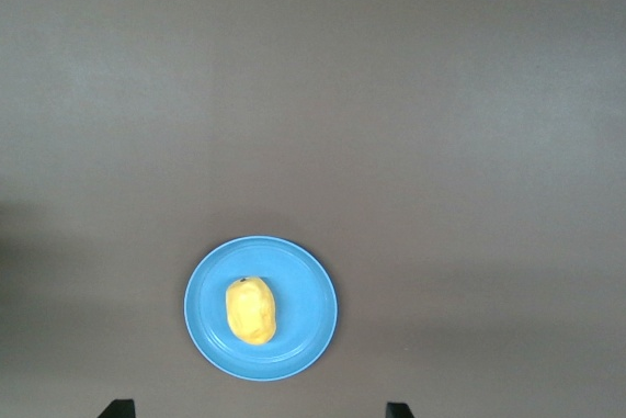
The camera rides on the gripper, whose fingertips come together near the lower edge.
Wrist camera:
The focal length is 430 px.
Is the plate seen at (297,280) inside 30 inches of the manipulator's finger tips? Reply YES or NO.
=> YES
